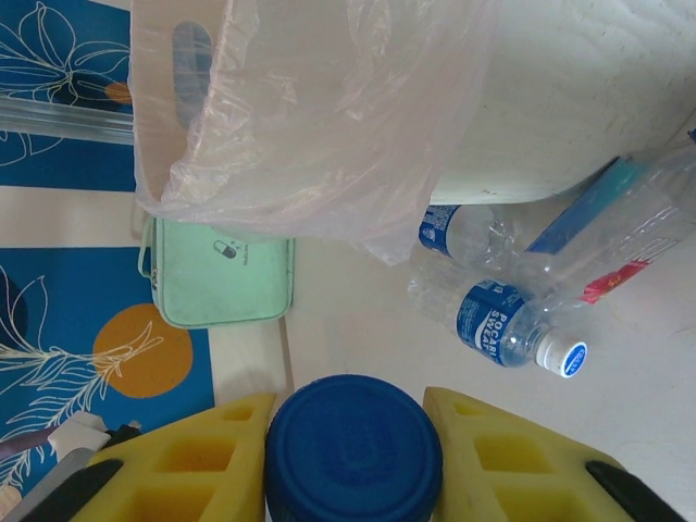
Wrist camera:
Query: Does the white cap @ 561,353 measure narrower than 6 cm? Write 1 for yes and 0 for no.
Result: 1
Query: versus the blue cap @ 353,451, is the mint-green pouch farther or closer in camera depth?
Result: farther
Query: Which way, closer to the camera or farther from it, must the blue cap @ 353,451 be carried to arrive at the white cap @ 561,353?
Result: farther
Query: In terms of the image's left and right, which way does the mint-green pouch go to reach the blue cap @ 353,451?
Result: right
Query: State which way the white cap @ 561,353 must move sideways for it to be horizontally centred in the photo.
Result: left
